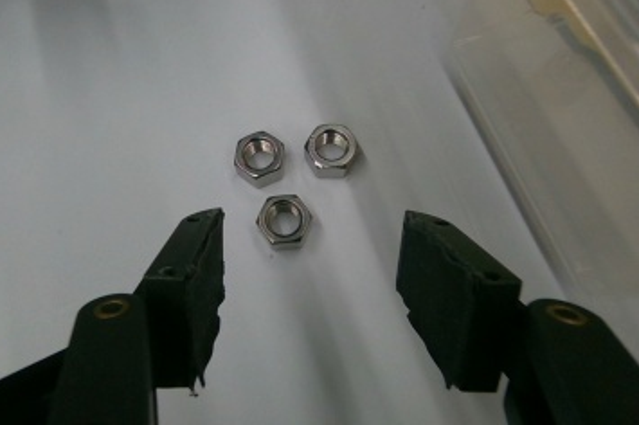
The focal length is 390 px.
Please work out how wide the small nut @ (330, 168) is. (in millimeters) -> roughly 22 millimeters
Any idea how wide the steel nut @ (279, 204) is (millimeters)? -> Close to 21 millimeters.
How far away from the viewer does the small nut @ (330, 168) sit (millimeters)? -> Maybe 169 millimeters.
At what distance from the camera does the steel nut @ (279, 204) appear (millimeters)? -> Around 168 millimeters.
